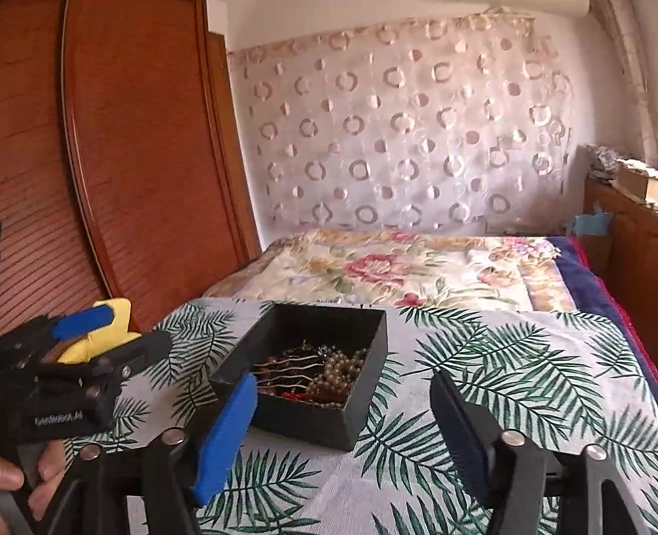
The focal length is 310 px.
**How far is the black open box seen at (316,423) from where the picture was taken?**
Relative to the camera, the black open box seen at (316,423) sits at a depth of 0.21 m.

**Distance between the black open box seen at (316,423) and the wooden wardrobe seen at (93,160) please**
The black open box seen at (316,423) and the wooden wardrobe seen at (93,160) are 1.00 m apart.

**Does the palm-leaf cloth seen at (495,376) lie farther from the camera than the wooden wardrobe seen at (93,160)?**
no

**If you stretched a string from point (466,172) straight to the palm-leaf cloth seen at (495,376), how long would it be?**
The distance separating point (466,172) and the palm-leaf cloth seen at (495,376) is roughly 1.90 m.

**What's the camera depth reading for point (445,126)?**
In camera coordinates, point (445,126) has a depth of 1.77 m.

**Need the camera-distance difference: point (258,172) minus point (231,248).**
Depth-wise, point (258,172) exceeds point (231,248) by 0.89 m.

